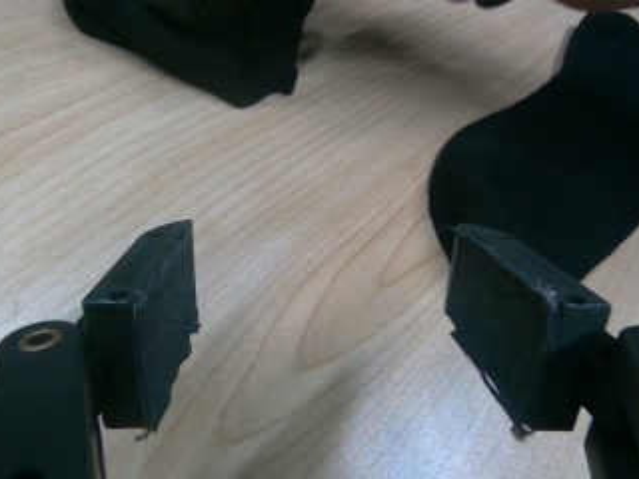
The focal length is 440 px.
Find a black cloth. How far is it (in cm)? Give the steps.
Location: (556, 174)
Endpoints: (521, 102), (634, 228)
Apparent size = √((634 − 521)² + (228 − 102)²) = 169 px
Real size ≈ 7.9 cm
Depth = focal length × real size ÷ apparent size = 440 × 7.9 ÷ 169 = 20.6 cm
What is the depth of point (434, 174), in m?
0.18
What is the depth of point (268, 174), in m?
0.16
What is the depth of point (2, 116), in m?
0.14
